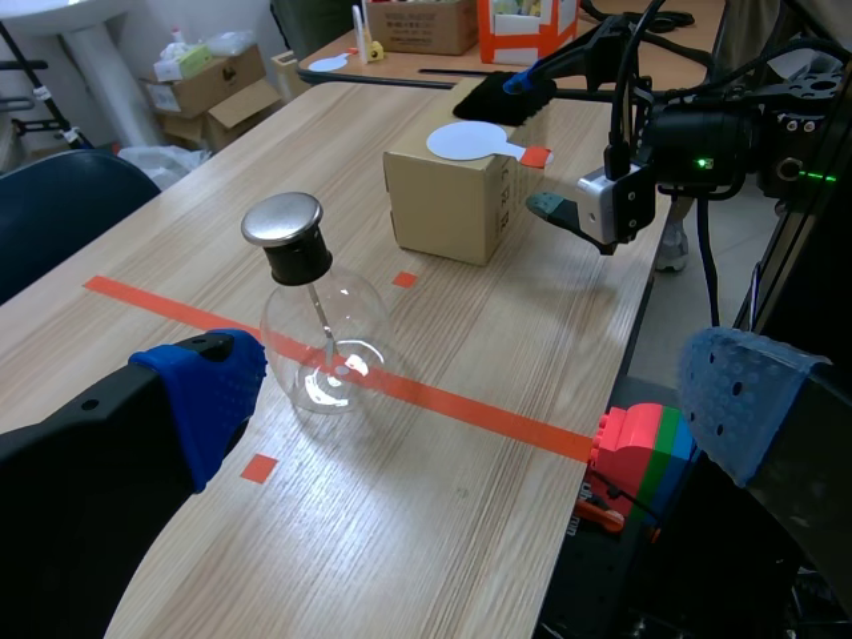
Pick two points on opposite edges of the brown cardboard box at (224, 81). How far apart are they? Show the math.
Real size ≈ 48.4 cm
Endpoints: (153, 105), (263, 68)
Apparent size = √((263 − 153)² + (105 − 68)²) = 116 px
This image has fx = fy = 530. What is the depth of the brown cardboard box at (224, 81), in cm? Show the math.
Distance = focal length × real size / apparent size = 530 × 48.4 / 116 = 221.1 cm
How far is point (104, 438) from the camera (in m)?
0.071
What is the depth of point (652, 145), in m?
0.341
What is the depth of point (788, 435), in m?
0.079
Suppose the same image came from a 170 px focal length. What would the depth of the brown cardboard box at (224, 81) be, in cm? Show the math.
Distance = focal length × real size / apparent size = 170 × 48.4 / 116 = 70.9 cm
